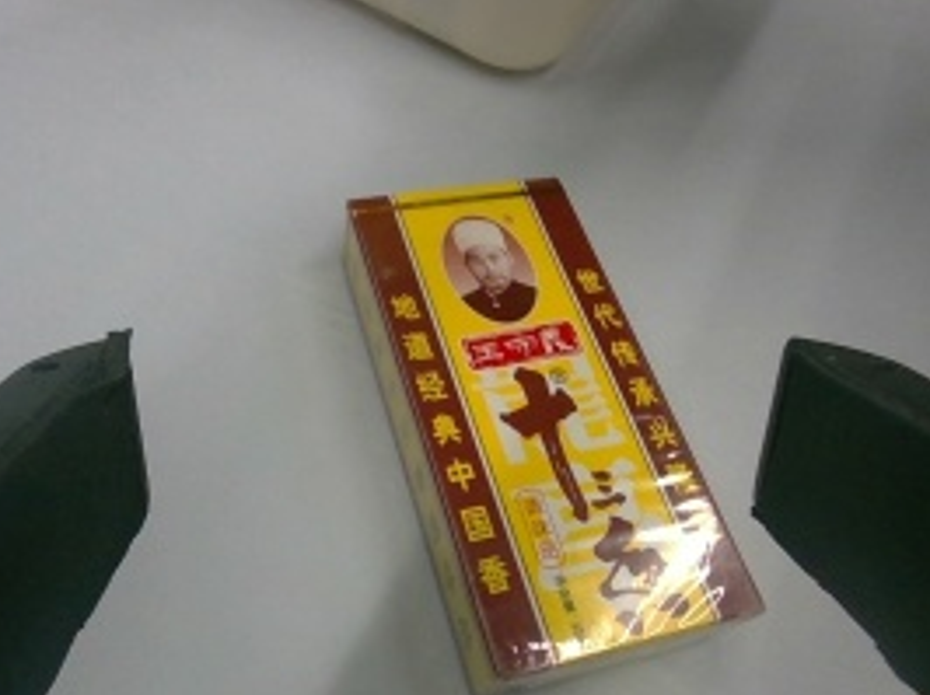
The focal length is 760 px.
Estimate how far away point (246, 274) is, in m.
0.203
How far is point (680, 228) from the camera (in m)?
0.235
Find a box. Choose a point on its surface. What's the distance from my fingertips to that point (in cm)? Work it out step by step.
Where the fingertips would meet: at (438, 383), depth ≈ 10.8 cm
Box: at (578, 536), depth ≈ 15.3 cm
Forward = object depth − fingertip depth = 15.3 − 10.8 = 4.5 cm
Right of the fingertips ≈ 3.0 cm
Down from the fingertips ≈ 2.9 cm
Distance = √(forward² + right² + down²) = √(4.5² + 3.0² + 2.9²) = 6.1 cm
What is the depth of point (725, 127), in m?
0.263
